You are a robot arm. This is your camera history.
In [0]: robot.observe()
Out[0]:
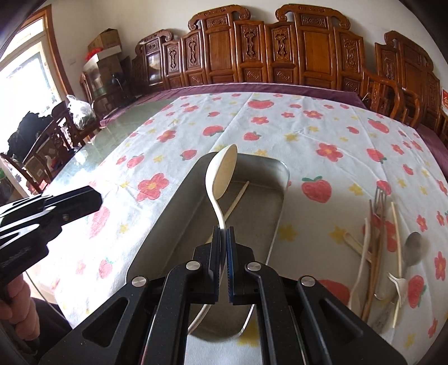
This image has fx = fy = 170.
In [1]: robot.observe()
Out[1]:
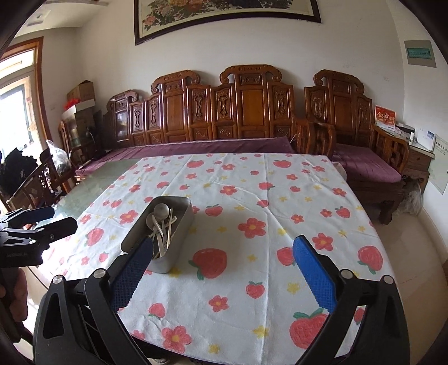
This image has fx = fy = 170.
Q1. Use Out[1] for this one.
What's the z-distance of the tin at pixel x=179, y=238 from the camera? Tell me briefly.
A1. Roughly 37.1 centimeters.

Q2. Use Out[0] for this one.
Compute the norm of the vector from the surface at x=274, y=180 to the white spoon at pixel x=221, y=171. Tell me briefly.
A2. Somewhere around 10.3 centimeters.

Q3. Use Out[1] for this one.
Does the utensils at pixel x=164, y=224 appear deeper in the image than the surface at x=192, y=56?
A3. No.

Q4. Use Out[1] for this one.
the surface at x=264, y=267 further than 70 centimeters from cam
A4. No.

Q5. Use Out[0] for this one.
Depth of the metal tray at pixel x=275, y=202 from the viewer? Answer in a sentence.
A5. The metal tray at pixel x=275, y=202 sits about 22.6 centimeters away.

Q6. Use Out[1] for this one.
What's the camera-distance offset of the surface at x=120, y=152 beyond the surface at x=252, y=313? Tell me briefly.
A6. 133.7 centimeters, approximately.

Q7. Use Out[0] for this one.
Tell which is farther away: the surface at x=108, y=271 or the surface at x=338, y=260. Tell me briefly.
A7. Probably the surface at x=108, y=271.

